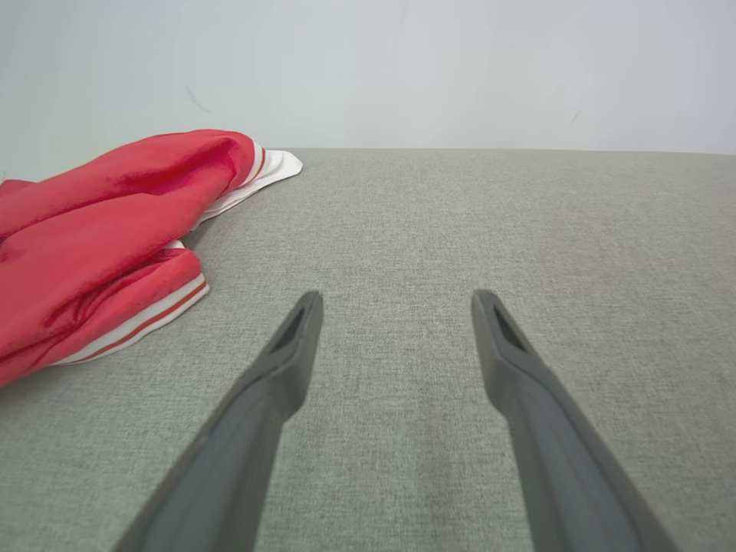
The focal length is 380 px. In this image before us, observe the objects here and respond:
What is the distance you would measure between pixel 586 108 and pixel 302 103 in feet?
1.323

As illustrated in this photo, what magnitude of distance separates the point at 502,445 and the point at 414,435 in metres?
0.036

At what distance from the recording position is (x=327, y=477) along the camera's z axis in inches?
5.58

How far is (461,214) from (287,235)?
0.407 ft

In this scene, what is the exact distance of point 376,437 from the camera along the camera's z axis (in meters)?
0.151

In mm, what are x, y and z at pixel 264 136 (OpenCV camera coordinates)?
(-152, -205, 561)

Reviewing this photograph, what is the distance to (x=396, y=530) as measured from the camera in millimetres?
128

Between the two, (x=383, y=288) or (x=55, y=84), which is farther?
(x=55, y=84)

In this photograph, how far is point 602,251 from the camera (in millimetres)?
228

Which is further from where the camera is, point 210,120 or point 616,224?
point 210,120

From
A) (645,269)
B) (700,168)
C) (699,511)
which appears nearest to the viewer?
(699,511)

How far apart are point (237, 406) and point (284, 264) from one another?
0.166 meters

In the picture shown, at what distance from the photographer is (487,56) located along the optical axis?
484 millimetres

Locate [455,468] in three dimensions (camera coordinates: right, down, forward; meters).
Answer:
(0.035, 0.076, 0.141)

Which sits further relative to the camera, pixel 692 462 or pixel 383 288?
pixel 383 288

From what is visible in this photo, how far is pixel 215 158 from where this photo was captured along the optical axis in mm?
294

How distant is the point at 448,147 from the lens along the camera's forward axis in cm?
55.5

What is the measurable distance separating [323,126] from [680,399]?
1.714ft

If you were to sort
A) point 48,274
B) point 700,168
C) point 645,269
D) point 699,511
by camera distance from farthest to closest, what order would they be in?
point 700,168, point 645,269, point 48,274, point 699,511

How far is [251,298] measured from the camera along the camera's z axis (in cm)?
21.2

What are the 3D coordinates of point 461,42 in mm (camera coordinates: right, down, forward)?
(120, -302, 478)

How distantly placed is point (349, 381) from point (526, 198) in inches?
8.10

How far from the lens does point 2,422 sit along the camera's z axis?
0.165m
